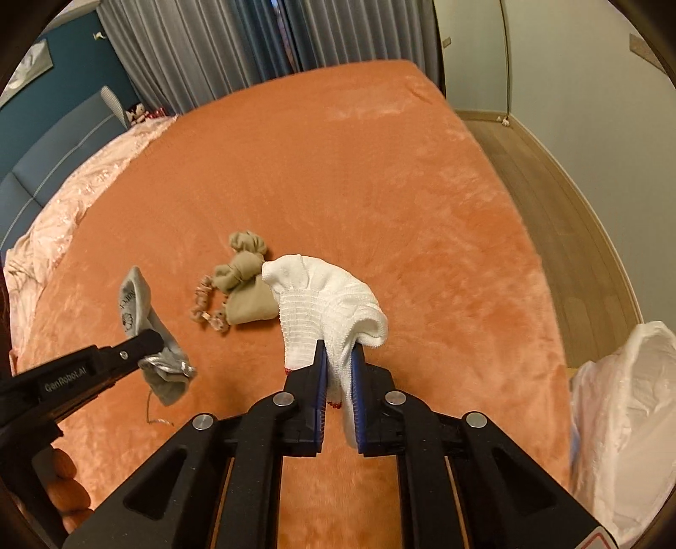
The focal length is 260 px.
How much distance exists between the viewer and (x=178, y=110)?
151.2cm

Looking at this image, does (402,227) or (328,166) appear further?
(328,166)

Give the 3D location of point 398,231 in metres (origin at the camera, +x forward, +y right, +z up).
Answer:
(0.287, 0.067, 0.059)

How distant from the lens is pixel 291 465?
17.5cm

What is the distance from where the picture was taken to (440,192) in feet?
1.02

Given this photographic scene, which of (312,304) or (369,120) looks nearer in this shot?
(312,304)

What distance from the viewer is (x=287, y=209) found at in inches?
13.82

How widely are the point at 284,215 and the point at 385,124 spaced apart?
0.30m

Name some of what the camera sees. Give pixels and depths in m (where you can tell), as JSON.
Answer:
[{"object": "white sock", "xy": [328, 302], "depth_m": 0.130}, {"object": "bed", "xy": [380, 190], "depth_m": 0.333}, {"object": "white bag", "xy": [625, 422]}]

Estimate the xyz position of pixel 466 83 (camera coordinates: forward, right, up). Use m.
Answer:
(1.242, 0.873, 1.376)

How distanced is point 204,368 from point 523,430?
308 millimetres

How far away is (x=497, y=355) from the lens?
7.50 inches

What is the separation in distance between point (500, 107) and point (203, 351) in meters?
2.18

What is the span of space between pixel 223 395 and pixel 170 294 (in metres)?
0.18

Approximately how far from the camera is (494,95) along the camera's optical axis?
1.25m

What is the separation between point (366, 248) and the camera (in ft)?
0.93

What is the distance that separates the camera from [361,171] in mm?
368

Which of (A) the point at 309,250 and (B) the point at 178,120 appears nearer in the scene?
(A) the point at 309,250
